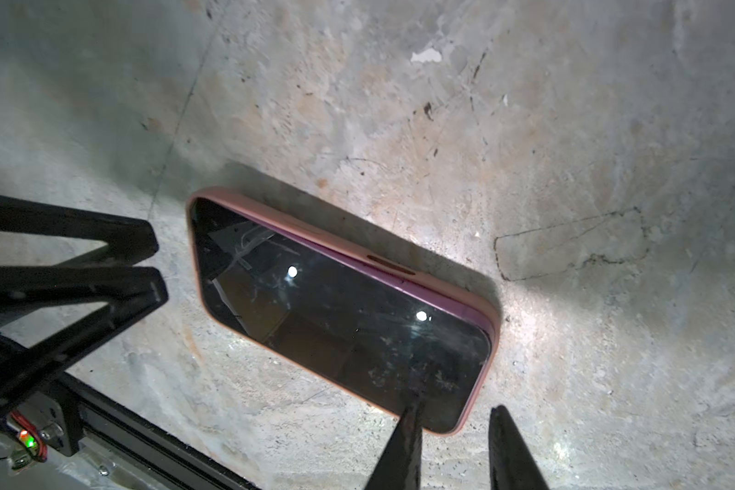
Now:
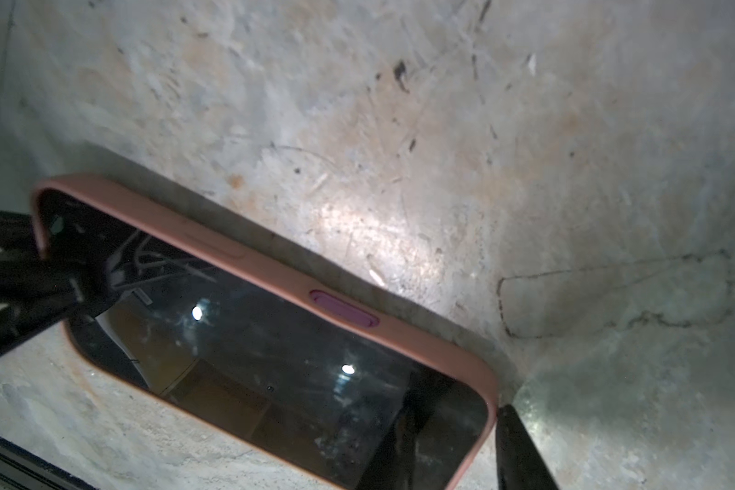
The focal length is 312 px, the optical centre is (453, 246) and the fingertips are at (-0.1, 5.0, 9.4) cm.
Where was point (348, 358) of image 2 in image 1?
[388, 307]
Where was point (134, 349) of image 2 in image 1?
[239, 307]
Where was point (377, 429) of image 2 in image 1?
[411, 361]
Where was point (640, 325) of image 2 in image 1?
[590, 264]
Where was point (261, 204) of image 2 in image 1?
[337, 197]
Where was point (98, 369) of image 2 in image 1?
[220, 324]
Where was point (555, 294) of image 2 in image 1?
[532, 246]
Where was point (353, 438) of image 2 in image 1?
[395, 370]
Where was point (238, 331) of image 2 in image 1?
[314, 289]
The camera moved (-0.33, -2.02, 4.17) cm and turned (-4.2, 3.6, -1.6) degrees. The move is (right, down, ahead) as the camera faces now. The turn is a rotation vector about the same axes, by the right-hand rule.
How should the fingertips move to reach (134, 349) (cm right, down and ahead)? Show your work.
Match in image 1: (239, 307)
Lens distortion: small
Corrected for the turn = (239, 307) rotated by (4.2, -3.6, 1.6) degrees = (210, 279)
Parallax in x = 210 - 134 = 76 px
Pixels from centre = 210 - 453 = -243 px
Depth = (focal length * move right - pixels from centre * move ahead) / parallax = (312 * (-0.33) - (-243) * 4.17) / 76 = (-102.96 - (-1013.31)) / 76 = 910.35 / 76 = 12.0 cm
Right of the camera: about -12.4 cm
Down from the camera: about 3.7 cm
From the fingertips = (right, down, depth) - fingertips = (-12.4, 3.7, 12.0) - (-0.1, 5.0, 9.4) = (-12.3, -1.3, 2.6) cm
Is that point where the fingertips would close? no
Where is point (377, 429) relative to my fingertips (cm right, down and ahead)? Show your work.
Match in image 1: (411, 361)
Lens distortion: small
Corrected for the turn = (411, 361) rotated by (4.2, -3.6, 1.6) degrees = (389, 335)
Parallax in y = 335 - 429 = -94 px
Pixels from centre = 335 - 246 = 89 px
Depth = (focal length * move down - pixels from centre * move ahead) / parallax = (312 * (-2.02) - 89 * 4.17) / (-94) = (-630.24 - 371.13) / (-94) = -1001.37 / (-94) = 10.7 cm
Right of the camera: about -2.6 cm
Down from the camera: about 5.9 cm
From the fingertips = (right, down, depth) - fingertips = (-2.6, 5.9, 10.7) - (-0.1, 5.0, 9.4) = (-2.5, 0.9, 1.3) cm
Is that point where the fingertips would close? maybe
